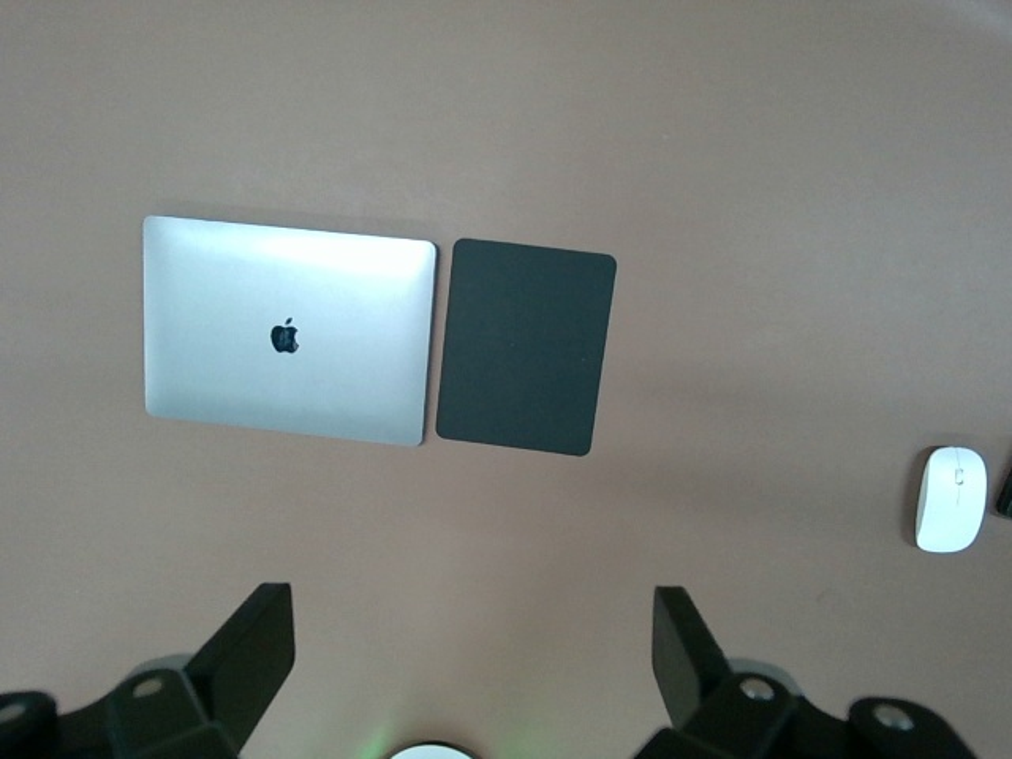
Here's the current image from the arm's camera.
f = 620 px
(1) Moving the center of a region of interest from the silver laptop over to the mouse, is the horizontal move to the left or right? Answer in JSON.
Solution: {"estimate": "right"}
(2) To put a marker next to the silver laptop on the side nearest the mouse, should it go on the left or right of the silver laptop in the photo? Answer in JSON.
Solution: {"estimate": "right"}
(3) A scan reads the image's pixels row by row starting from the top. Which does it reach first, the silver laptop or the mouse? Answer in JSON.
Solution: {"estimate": "the silver laptop"}
